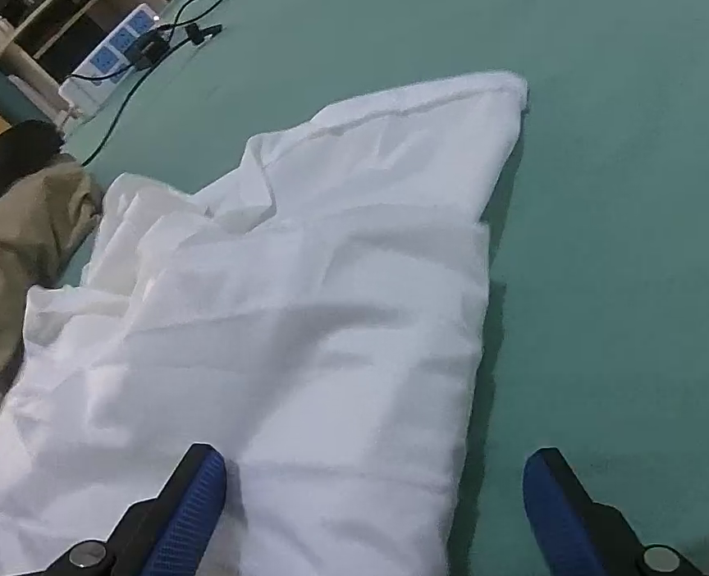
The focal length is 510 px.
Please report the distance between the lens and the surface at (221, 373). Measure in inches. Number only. 5.5
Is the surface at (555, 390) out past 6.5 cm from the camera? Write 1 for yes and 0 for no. 1
